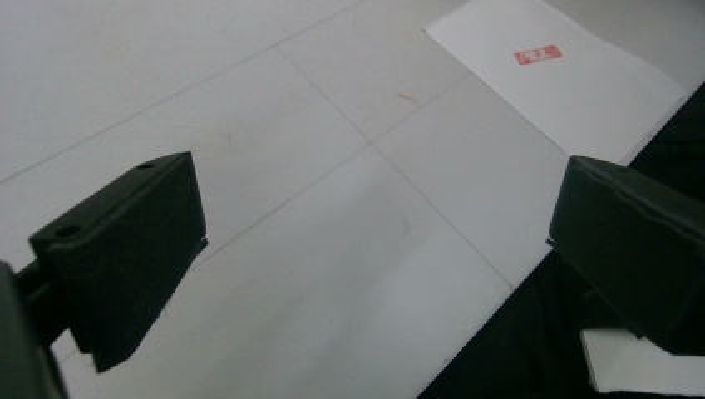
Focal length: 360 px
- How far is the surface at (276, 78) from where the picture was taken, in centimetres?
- 21.8 cm
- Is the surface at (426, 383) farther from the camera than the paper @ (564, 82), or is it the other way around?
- the paper @ (564, 82)
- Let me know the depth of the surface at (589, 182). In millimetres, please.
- 76 mm
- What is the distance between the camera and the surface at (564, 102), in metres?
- 0.236 m
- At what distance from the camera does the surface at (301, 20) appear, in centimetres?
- 24.1 cm
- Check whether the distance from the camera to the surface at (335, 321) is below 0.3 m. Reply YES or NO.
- YES
